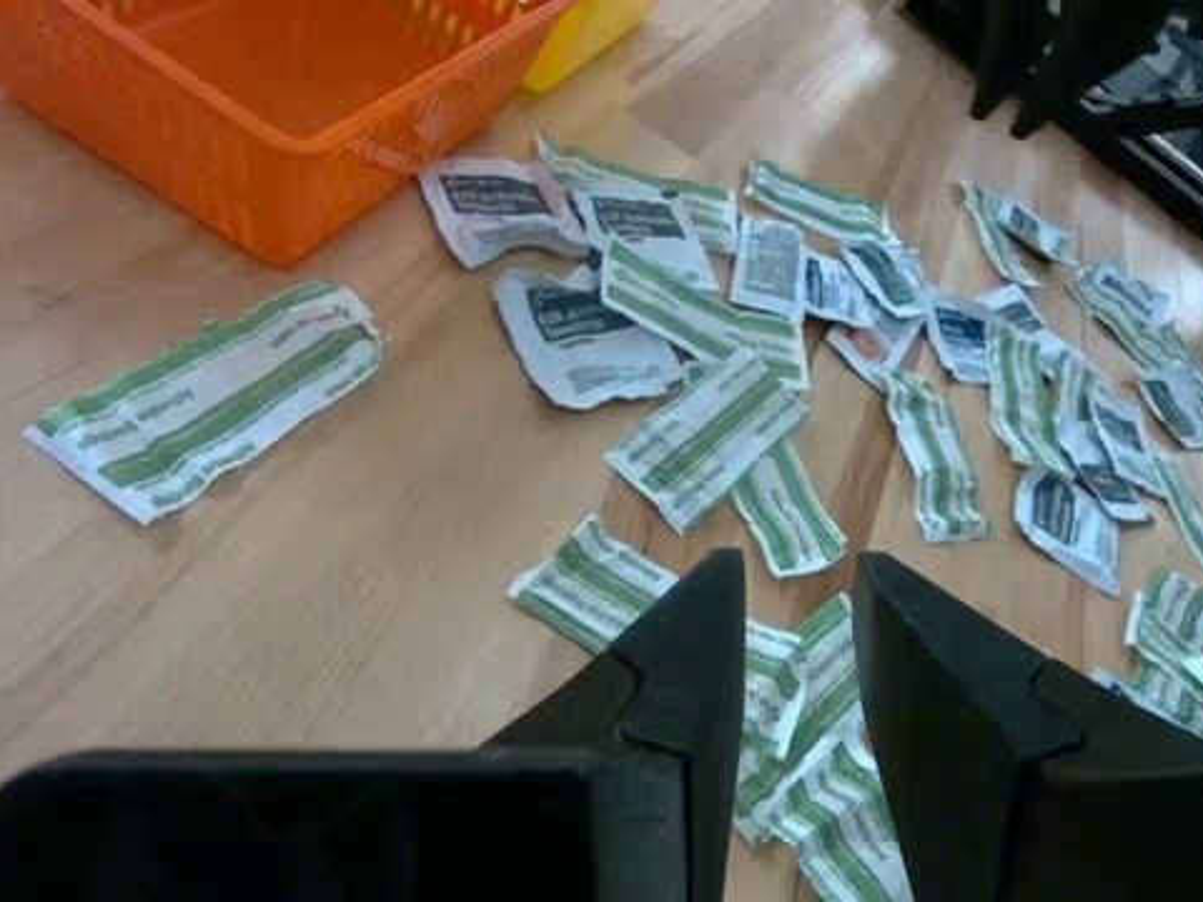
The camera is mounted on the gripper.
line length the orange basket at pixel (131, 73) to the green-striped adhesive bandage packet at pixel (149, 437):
8.4 centimetres.
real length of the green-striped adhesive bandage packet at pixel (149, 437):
8.3 centimetres.
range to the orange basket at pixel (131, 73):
18.6 centimetres.
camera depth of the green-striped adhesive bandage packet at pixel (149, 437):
19.2 centimetres.
